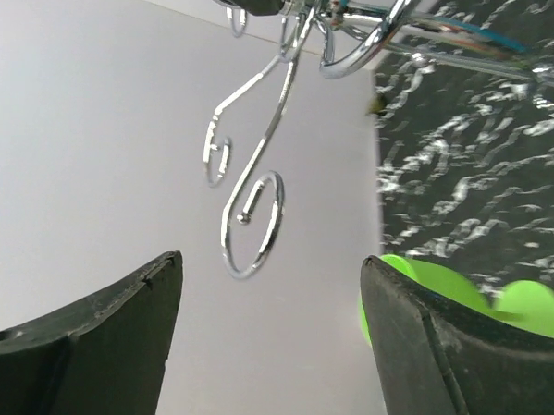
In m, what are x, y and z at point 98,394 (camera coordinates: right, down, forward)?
(-0.036, 0.037, 0.079)

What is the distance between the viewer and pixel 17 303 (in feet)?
1.506

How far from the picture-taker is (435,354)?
3.19 inches

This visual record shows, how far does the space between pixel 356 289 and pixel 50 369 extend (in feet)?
1.933

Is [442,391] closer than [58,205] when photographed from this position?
Yes

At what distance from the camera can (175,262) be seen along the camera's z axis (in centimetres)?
13.8

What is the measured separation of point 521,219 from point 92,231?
0.505 meters

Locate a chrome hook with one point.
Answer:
(245, 217)

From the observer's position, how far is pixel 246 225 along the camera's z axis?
0.587 meters

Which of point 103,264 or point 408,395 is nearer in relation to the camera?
point 408,395

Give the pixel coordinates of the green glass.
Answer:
(456, 287)

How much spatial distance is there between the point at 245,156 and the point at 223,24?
0.803 feet

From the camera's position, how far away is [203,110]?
2.050ft

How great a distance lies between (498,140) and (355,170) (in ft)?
0.850

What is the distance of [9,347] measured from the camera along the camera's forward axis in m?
0.062

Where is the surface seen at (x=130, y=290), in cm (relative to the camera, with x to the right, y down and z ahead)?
(-3.8, 2.1, 10.2)

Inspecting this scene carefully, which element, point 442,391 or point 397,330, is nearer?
point 442,391

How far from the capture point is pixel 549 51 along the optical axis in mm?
421

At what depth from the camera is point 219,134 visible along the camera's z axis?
623mm
